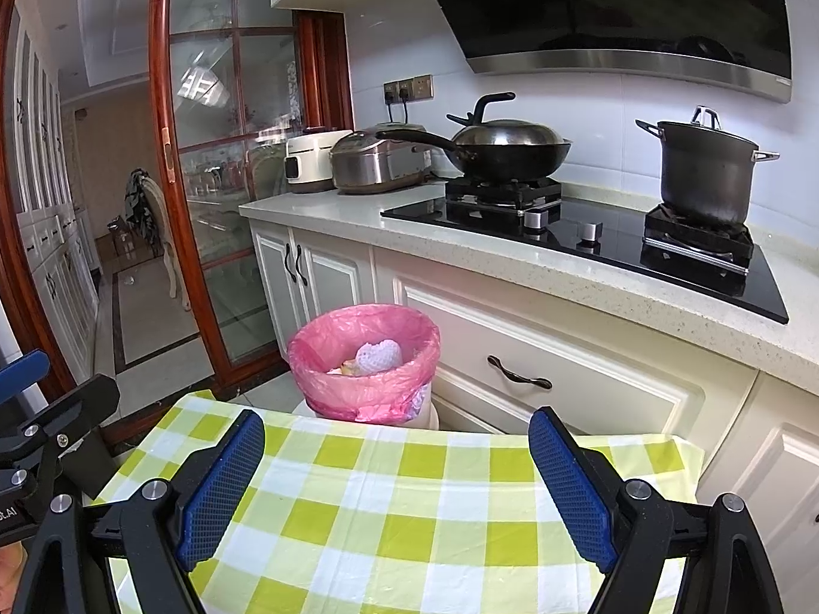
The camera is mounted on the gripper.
**Question:** will need to grip the pink bag, how wide is it
(Unit: m) Reply in plain English.
**Answer:** roughly 0.219 m

**Question:** What's the range from the camera to the pink bag, in m? Reply in plain English.
**Answer:** The pink bag sits about 0.514 m away.

**Question:** From this vantage point, how far off is the green checked cloth, in m? Reply in plain English.
**Answer:** That's 0.320 m.

**Question:** How far apart are the green checked cloth at pixel 379,563 and the pink bag at pixel 379,398 in real space, point to point, in m? Reply in plain English.
**Answer:** ~0.239 m

